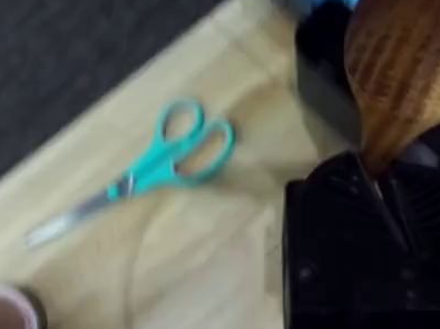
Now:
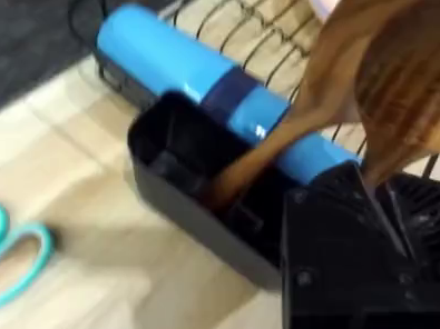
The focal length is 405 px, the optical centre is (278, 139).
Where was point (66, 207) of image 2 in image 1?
[242, 108]
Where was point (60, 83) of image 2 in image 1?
[238, 2]
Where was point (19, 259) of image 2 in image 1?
[212, 144]
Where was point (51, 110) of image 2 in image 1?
[231, 26]
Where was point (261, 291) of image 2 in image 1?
hidden
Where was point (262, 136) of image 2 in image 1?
hidden
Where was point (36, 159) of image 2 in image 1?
[220, 67]
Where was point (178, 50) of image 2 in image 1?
out of view
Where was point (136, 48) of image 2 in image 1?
out of view
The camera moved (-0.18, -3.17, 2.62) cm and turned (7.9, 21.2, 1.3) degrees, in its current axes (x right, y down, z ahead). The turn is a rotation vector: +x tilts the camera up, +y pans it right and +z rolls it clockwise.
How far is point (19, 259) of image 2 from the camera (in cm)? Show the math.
In image 1: (212, 144)
Lens distortion: small
With the camera's turn undone = (212, 144) rotated by (-7.9, -21.2, -1.3) degrees = (38, 210)
Shift in y = 210 - 259 = -49 px
Pixels from centre = 210 - 139 = 71 px
Depth = (focal length × move down - pixels from centre × move ahead) / shift = (405 × (-3.17) - 71 × 2.62) / (-49) = (-1283.85 - 186.02) / (-49) = -1469.87 / (-49) = 30.0 cm
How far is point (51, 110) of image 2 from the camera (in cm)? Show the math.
In image 1: (231, 26)
Lens distortion: small
With the camera's turn undone = (231, 26) rotated by (-7.9, -21.2, -1.3) degrees = (66, 78)
Shift in y = 78 - 110 = -32 px
Pixels from centre = 78 - 139 = -61 px
Depth = (focal length × move down - pixels from centre × move ahead) / shift = (405 × (-3.17) - (-61) × 2.62) / (-32) = (-1283.85 - (-159.82)) / (-32) = -1124.03 / (-32) = 35.1 cm
